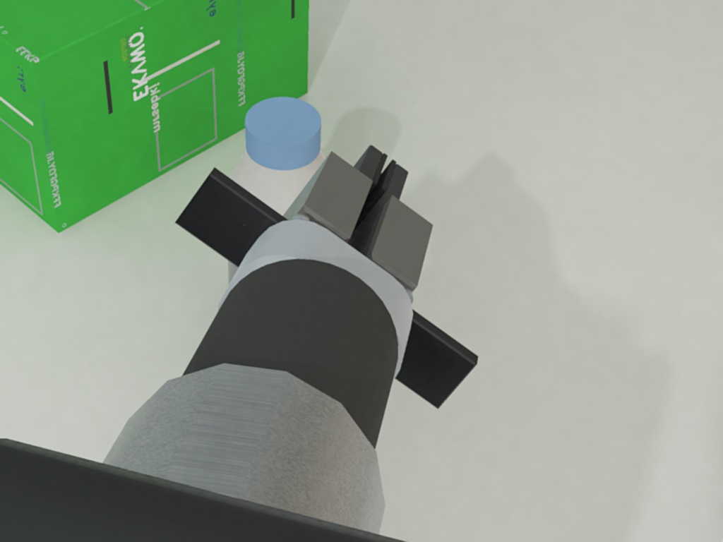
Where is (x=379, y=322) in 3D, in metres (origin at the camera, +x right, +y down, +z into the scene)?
(0.004, 0.012, 0.335)

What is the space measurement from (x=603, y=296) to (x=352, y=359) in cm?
37.0

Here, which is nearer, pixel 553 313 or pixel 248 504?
pixel 248 504

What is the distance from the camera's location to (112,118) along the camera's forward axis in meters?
0.66

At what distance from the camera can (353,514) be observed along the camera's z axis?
0.26 m

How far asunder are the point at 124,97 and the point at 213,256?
0.08m

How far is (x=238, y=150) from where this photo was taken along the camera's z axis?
28.55 inches

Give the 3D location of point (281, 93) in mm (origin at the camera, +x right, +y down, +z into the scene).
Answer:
(-42, -93, 743)

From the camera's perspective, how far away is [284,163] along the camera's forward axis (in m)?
0.56

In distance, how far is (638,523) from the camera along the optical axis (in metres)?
0.57

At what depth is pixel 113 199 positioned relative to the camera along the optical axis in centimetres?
69.1

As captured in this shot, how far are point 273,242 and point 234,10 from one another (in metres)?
0.35

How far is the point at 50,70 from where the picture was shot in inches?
24.24

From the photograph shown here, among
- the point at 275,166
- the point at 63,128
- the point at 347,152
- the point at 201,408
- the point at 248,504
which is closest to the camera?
the point at 248,504

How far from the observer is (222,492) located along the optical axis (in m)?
0.24

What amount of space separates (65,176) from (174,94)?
6.7 centimetres

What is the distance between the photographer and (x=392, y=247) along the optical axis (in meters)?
0.39

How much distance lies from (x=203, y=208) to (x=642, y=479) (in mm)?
282

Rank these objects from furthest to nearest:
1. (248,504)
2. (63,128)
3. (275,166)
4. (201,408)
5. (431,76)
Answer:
(431,76), (63,128), (275,166), (201,408), (248,504)

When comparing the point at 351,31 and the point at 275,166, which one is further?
the point at 351,31

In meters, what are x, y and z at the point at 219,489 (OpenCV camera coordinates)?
(-0.024, 0.036, 0.238)

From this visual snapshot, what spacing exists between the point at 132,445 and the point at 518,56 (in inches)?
22.42

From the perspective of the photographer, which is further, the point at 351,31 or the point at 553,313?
the point at 351,31
